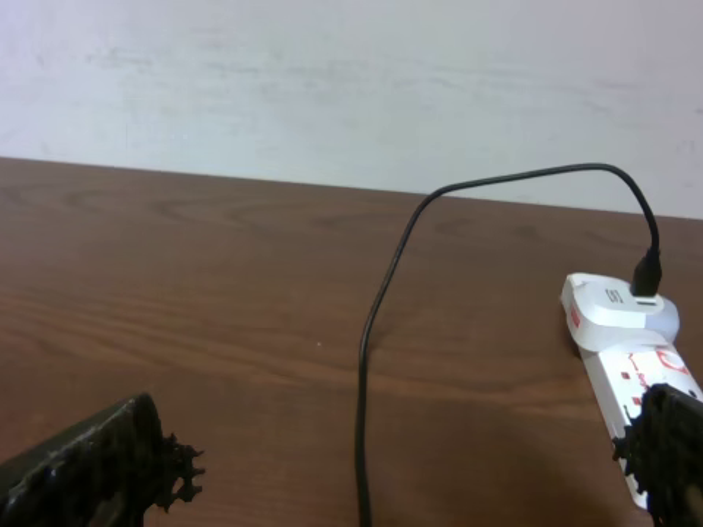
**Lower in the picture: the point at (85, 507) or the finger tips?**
the point at (85, 507)

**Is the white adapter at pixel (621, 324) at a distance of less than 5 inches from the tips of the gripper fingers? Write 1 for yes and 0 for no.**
0

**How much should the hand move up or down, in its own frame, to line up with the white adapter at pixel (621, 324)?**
3.9 inches down

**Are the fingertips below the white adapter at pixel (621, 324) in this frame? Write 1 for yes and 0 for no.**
1

